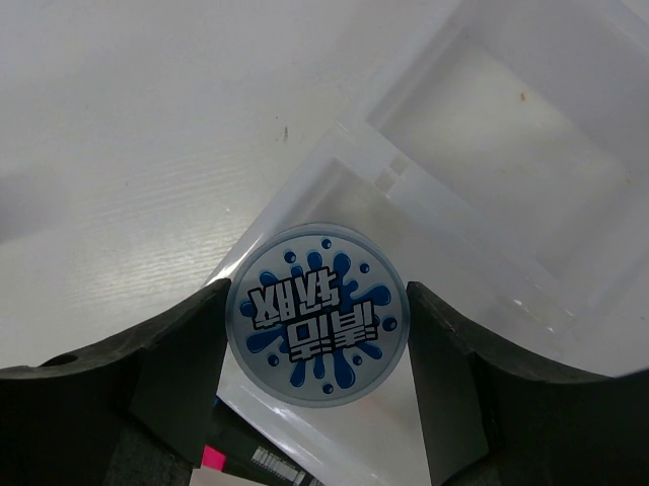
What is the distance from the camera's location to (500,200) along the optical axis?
0.823 ft

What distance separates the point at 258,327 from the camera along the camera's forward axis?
0.14m

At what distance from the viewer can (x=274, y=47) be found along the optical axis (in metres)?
0.25

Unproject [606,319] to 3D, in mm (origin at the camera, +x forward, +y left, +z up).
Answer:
(251, -175, -51)

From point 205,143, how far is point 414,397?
0.701ft

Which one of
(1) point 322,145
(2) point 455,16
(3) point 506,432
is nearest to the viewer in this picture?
(3) point 506,432

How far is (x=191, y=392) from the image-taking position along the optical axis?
105 millimetres

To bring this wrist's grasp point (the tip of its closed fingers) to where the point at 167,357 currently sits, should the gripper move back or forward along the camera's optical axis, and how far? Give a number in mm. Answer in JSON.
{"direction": "back", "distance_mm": 58}

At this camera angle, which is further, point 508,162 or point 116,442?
point 508,162

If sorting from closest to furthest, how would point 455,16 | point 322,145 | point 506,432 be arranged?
point 506,432, point 322,145, point 455,16

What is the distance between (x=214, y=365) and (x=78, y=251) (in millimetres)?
195

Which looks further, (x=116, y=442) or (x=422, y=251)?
(x=422, y=251)

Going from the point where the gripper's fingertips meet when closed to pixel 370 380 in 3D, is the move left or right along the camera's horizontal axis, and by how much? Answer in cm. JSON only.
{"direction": "right", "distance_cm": 1.9}

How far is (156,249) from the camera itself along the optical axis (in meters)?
0.26

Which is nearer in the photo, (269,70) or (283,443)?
(283,443)

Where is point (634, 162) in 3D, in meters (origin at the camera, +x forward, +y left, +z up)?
(0.246, -0.188, 0.049)

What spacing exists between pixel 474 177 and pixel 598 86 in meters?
0.09

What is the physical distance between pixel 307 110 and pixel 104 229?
0.15 meters

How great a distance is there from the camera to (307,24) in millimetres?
252

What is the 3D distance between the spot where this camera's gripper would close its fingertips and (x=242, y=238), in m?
0.05

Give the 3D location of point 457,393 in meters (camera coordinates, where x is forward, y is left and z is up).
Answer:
(0.085, -0.027, -0.033)

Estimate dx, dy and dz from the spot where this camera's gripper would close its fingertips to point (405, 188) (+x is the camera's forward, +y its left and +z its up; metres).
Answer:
(0.027, -0.037, 0.042)

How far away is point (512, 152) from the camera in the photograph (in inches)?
9.82

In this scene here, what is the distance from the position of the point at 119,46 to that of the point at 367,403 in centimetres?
28.5

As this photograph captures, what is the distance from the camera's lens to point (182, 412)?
100mm

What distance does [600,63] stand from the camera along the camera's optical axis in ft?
0.80

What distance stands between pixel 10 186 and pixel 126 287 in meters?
0.10
